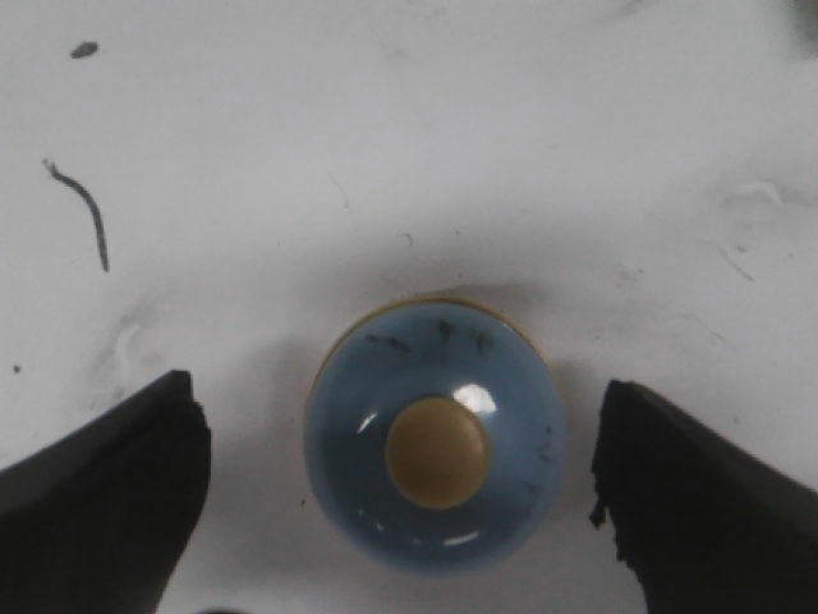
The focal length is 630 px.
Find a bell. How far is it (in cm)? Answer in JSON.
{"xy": [433, 448], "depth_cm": 12.2}
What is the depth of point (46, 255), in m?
0.173
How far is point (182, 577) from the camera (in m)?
0.163
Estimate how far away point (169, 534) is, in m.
0.095
